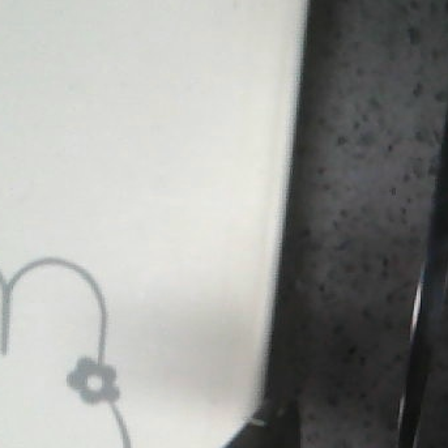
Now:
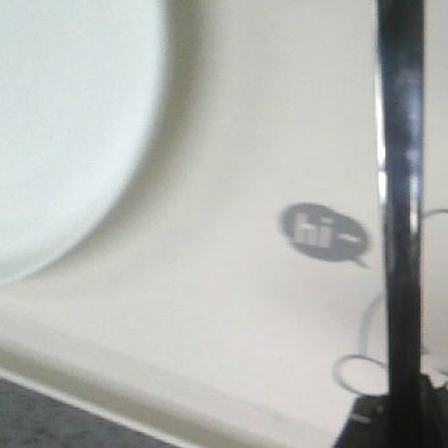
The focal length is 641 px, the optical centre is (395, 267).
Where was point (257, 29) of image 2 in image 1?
out of view
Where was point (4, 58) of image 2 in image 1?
out of view
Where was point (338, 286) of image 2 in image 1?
out of view
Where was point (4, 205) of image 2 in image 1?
out of view
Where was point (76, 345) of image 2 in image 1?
out of view
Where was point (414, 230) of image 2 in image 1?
out of view
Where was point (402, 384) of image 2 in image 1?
moved
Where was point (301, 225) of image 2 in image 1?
out of view
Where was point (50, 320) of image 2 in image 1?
out of view
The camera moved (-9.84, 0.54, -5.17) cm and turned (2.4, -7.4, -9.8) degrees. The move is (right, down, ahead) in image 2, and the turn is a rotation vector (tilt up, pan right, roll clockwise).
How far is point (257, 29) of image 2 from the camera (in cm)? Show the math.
Same point in image 1: out of view, so can't triangulate
Depth by eye ≈ 21.6 cm
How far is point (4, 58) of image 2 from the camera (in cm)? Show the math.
Same point in image 1: out of view, so can't triangulate
Depth by eye ≈ 22.9 cm
